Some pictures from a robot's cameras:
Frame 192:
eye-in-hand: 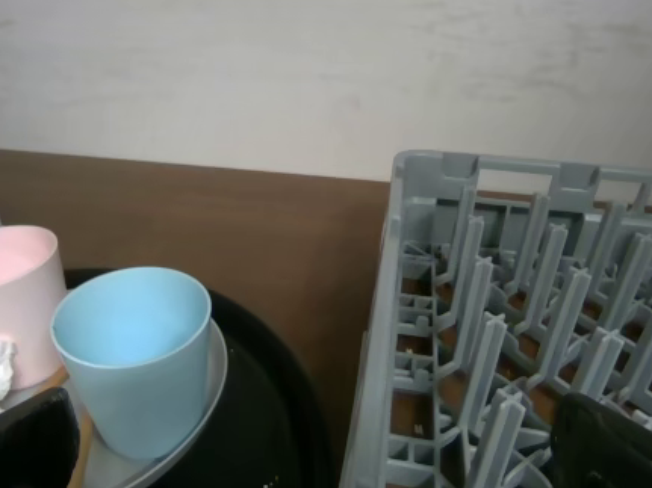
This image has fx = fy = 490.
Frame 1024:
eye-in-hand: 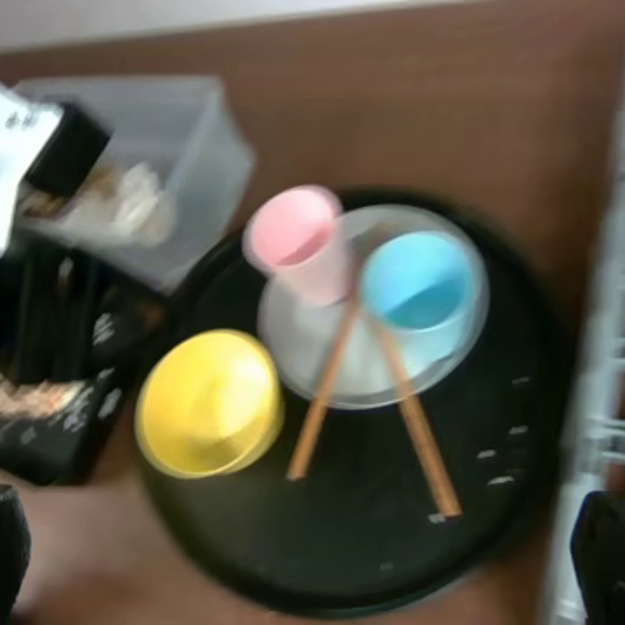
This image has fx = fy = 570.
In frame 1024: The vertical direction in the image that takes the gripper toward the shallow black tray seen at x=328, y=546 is down.
